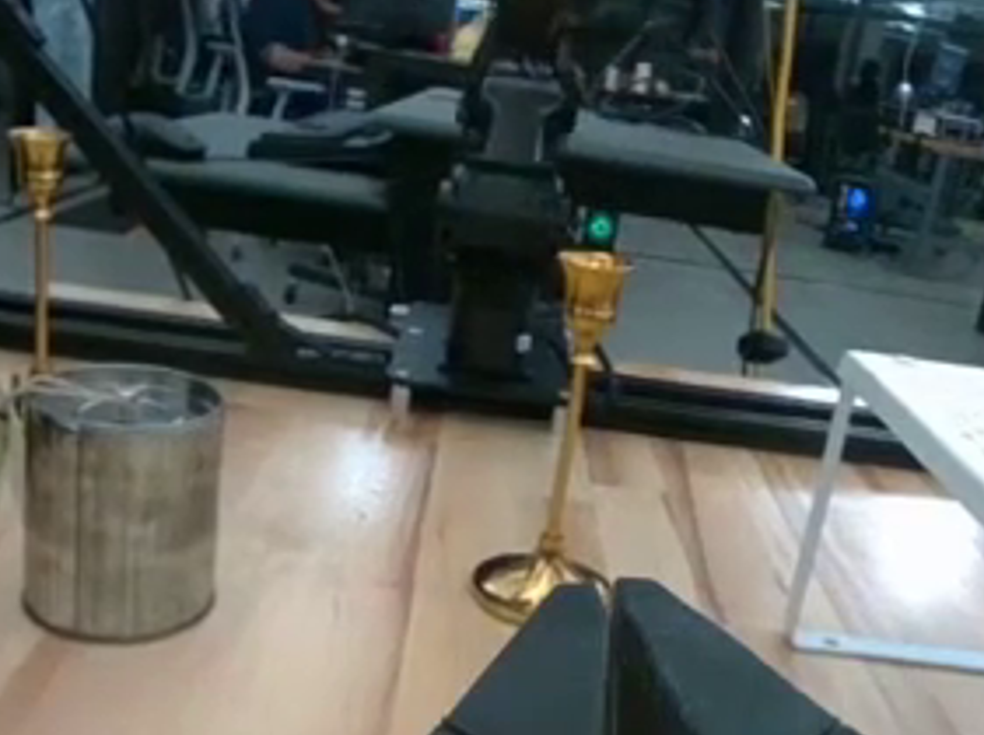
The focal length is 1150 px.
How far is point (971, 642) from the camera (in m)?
0.542
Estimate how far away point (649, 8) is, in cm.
58.0
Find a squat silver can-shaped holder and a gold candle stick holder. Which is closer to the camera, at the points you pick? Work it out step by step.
Squat silver can-shaped holder: pixel (117, 421), depth ≈ 42.4 cm
Gold candle stick holder: pixel (516, 579), depth ≈ 53.0 cm
Depths: 42.4 < 53.0
Closer to the camera: squat silver can-shaped holder
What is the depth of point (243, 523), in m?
0.561
